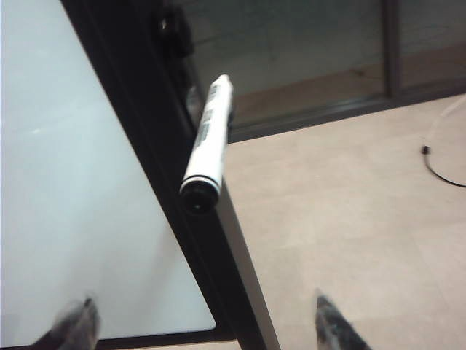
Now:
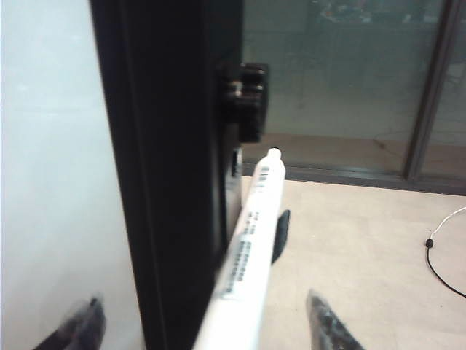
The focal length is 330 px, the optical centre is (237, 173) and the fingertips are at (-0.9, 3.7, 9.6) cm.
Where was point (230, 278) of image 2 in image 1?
[199, 141]
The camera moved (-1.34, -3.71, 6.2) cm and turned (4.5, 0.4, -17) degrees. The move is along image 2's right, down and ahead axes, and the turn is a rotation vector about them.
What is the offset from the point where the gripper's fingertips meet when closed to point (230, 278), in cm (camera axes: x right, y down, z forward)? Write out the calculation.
Match in image 1: (199, 141)
Lens distortion: small
Without the rotation = (199, 141) rotated by (-4.5, -0.4, 17) degrees = (204, 157)
Shift in y = 157 - 278 = -121 px
Pixels from centre = 157 - 173 = -16 px
Depth = (focal length * move down - pixels from centre * move ahead) / shift = (330 * (-3.71) - (-16) * 6.2) / (-121) = (-1224.3 - (-99.2)) / (-121) = -1125.1 / (-121) = 9.3 cm
Right of the camera = (x - centre x) * depth / focal length = (230 - 237) * 9.3 / 330 = -0.2 cm
Down from the camera = (y - centre y) * depth / focal length = (278 - 173) * 9.3 / 330 = 3.0 cm
From the fingertips = (right, down, depth) - fingertips = (-0.2, 3.0, 9.3) - (-0.9, 3.7, 9.6) = (0.7, -0.7, -0.3) cm
Would the fingertips close on that exact spot? yes
